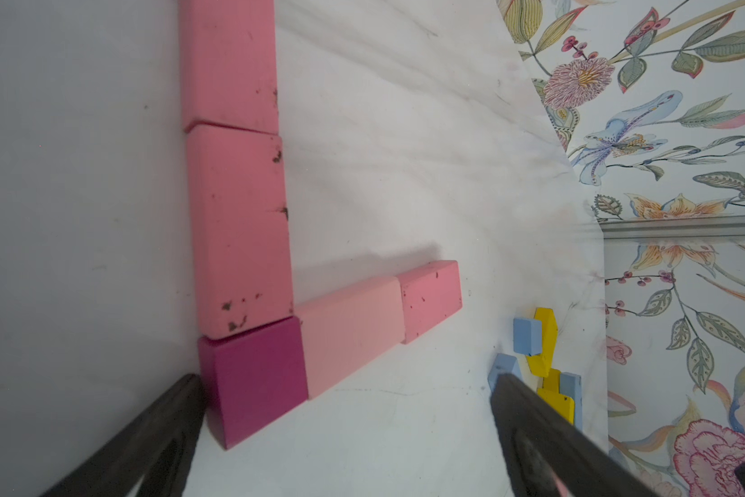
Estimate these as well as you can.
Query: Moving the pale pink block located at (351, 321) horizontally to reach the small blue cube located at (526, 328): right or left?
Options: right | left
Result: right
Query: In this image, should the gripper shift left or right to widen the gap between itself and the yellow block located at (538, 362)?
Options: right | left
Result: left
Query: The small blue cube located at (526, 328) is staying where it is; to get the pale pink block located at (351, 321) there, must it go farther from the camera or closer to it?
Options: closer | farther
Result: farther
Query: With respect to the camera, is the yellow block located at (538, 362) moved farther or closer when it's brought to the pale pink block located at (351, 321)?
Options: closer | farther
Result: closer
